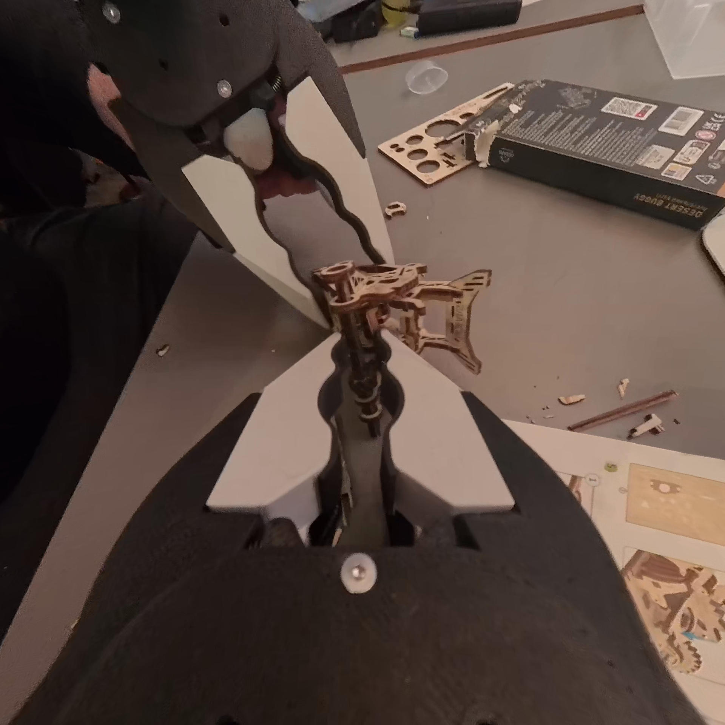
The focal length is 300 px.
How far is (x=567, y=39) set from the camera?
359 mm

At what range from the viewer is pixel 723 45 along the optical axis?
10.19 inches

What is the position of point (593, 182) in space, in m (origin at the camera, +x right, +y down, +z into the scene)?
(0.168, -0.131, 0.221)

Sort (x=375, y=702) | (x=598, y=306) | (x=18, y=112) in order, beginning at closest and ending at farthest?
1. (x=375, y=702)
2. (x=598, y=306)
3. (x=18, y=112)

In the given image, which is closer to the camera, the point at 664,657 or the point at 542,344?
the point at 664,657

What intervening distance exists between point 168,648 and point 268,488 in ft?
0.09

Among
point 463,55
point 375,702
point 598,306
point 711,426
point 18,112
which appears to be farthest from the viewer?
point 463,55

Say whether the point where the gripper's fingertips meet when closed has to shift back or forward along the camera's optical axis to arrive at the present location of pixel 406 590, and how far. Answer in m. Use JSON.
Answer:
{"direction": "back", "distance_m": 0.105}

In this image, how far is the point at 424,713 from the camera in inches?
1.45

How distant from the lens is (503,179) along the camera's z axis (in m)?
0.26

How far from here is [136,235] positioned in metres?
0.30

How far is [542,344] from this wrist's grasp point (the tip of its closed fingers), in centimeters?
11.1

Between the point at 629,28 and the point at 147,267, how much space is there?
58.5cm

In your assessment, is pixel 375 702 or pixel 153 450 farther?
pixel 153 450

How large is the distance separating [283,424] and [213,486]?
22mm

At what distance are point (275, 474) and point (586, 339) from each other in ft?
0.62

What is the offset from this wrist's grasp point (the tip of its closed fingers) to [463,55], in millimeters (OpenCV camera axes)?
(127, -374, 233)

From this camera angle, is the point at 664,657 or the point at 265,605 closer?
the point at 265,605

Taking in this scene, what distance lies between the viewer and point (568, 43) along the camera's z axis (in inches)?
13.96

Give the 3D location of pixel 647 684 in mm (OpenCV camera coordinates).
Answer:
(39, 44, 42)

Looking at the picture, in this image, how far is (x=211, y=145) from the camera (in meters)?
0.15

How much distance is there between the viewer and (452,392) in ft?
0.31

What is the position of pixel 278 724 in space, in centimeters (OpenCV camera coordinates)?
(-1.0, 4.3, 3.6)

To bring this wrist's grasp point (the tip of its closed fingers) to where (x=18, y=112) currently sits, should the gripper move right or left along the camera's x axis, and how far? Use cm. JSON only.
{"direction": "left", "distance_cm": 24.1}

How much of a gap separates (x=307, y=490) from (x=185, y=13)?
18.5 centimetres

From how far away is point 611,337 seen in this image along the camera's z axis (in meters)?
0.18

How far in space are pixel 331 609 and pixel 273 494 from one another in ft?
0.09
